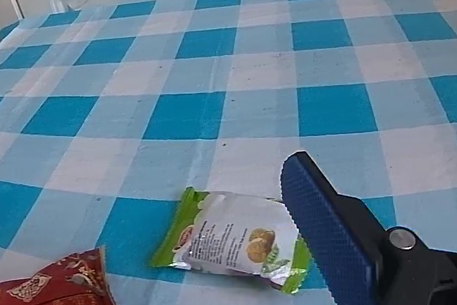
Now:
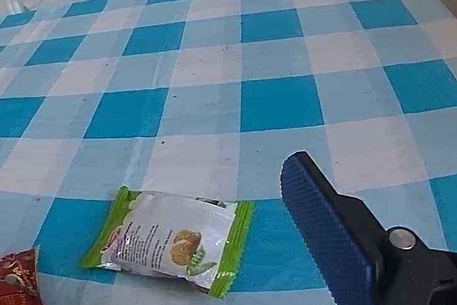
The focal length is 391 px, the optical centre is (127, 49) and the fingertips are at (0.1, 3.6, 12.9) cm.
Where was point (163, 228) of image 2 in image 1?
[238, 227]
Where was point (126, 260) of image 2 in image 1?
[199, 259]
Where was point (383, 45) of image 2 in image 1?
[427, 57]
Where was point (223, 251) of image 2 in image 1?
[294, 249]
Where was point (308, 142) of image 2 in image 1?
[363, 147]
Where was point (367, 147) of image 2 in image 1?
[418, 153]
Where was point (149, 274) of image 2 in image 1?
[222, 273]
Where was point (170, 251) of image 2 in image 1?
[246, 249]
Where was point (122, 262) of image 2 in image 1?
[194, 261]
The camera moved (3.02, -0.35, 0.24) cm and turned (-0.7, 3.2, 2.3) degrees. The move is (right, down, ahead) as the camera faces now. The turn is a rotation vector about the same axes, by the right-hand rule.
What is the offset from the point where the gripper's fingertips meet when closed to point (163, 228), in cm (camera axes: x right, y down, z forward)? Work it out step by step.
Same point in image 1: (238, 227)
Lens distortion: too large to triangulate
Depth by eye: about 17.1 cm
Right of the camera: about 1.7 cm
Down from the camera: about 8.5 cm
Offset = (right, down, depth) - fingertips = (1.7, 8.5, 17.1) - (0.1, 3.6, 12.9) = (1.6, 4.9, 4.2) cm
Between the fingers? no
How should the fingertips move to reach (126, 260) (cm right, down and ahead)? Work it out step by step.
Same point in image 1: (199, 259)
Lens distortion: too large to triangulate
Depth by eye: about 16.9 cm
Right of the camera: about -0.1 cm
Down from the camera: about 10.2 cm
Offset = (right, down, depth) - fingertips = (-0.1, 10.2, 16.9) - (0.1, 3.6, 12.9) = (-0.2, 6.6, 4.0) cm
Between the fingers? no
